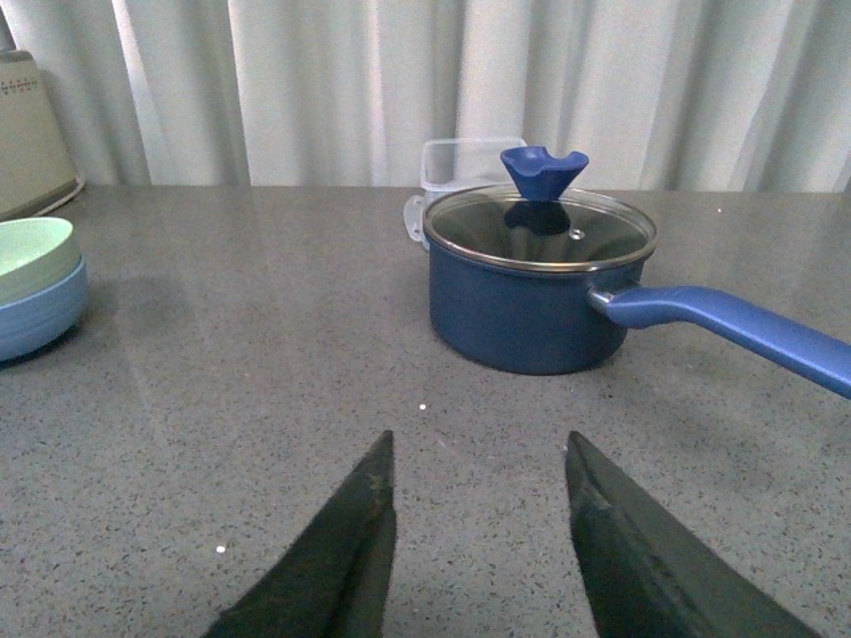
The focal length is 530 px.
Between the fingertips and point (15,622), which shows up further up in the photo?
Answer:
In the photo, the fingertips appear further up.
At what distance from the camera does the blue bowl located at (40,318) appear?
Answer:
379 mm, roughly.
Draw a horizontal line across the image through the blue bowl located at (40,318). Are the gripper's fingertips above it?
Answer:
No.
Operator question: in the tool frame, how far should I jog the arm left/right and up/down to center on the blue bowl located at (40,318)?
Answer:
It's 288 mm to the left and 116 mm down in the gripper's frame.
